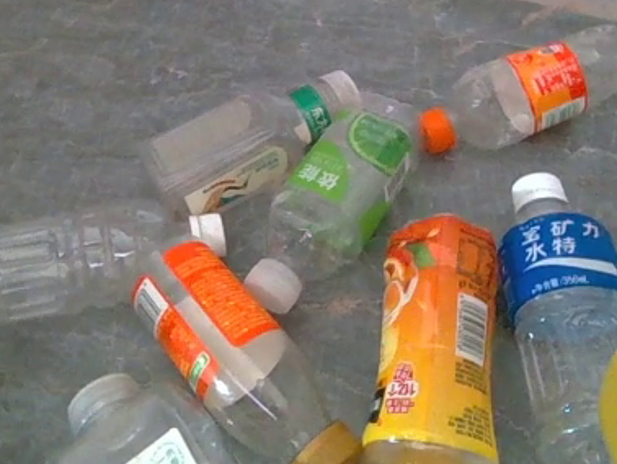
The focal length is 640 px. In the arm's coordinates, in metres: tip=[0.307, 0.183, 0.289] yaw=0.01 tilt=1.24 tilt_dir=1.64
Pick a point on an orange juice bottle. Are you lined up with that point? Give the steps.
Orange juice bottle: pixel (438, 342)
Spot straight below the gripper: below the image
Offset right in the image ≈ 0.042 m
Offset up in the image ≈ 0.110 m
Image right, in the arm's axes = (cos(yaw), sin(yaw)) = (cos(0.01), sin(0.01)) = (1.000, 0.010)
Image up, in the arm's axes = (-sin(yaw), cos(yaw)) = (-0.010, 1.000)
Move = offset right × image right + offset up × image up = 0.042 × (1.000, 0.010) + 0.110 × (-0.010, 1.000) = (0.041, 0.110) m
Goal = tip + move = (0.307, 0.183) + (0.041, 0.110) = (0.348, 0.293) m
Length of the move = √(0.041² + 0.110²) = 0.117 m
Lined up (within 0.02 m)? 0.117 ≥ 0.02, so no
